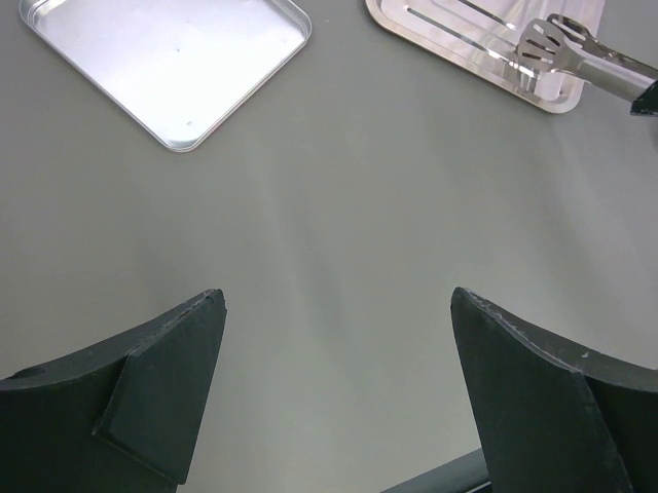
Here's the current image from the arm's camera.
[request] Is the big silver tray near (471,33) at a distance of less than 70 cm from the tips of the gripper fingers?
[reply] Yes.
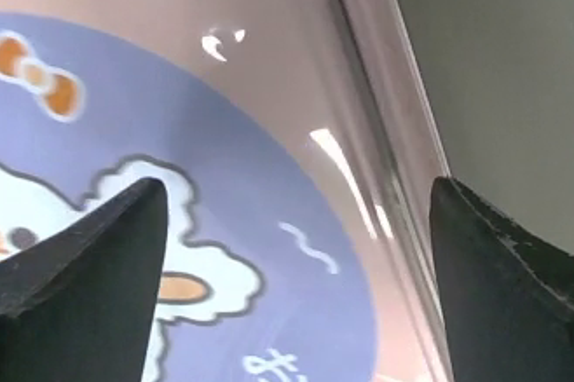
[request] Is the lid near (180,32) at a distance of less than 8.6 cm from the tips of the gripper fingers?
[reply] Yes.
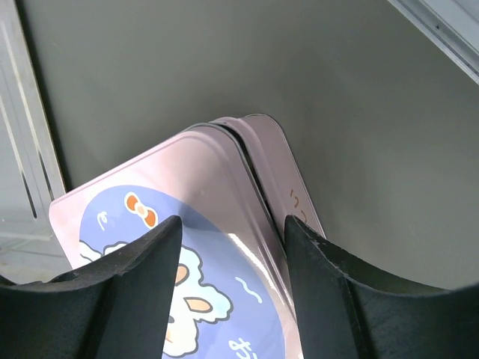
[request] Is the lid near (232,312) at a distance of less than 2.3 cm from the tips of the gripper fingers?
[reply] No.
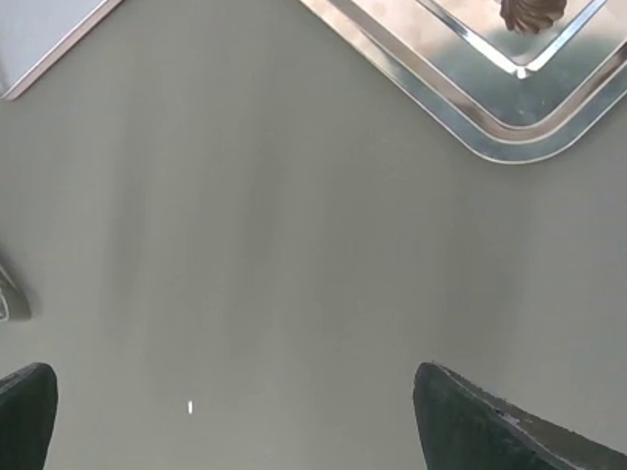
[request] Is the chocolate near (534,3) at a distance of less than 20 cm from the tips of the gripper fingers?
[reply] No.
